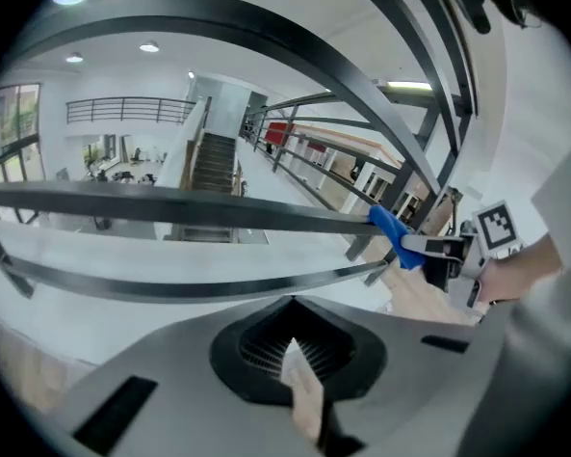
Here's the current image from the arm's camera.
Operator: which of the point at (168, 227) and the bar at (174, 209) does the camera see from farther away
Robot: The point at (168, 227).
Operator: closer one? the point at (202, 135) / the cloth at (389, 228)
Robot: The cloth at (389, 228).
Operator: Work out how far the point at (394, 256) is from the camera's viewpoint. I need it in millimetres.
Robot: 526 millimetres.
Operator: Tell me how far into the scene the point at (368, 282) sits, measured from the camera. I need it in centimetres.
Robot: 61.4 centimetres.
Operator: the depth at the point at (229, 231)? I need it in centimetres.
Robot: 378.0 centimetres.
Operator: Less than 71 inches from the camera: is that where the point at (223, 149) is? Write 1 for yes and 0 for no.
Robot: 0
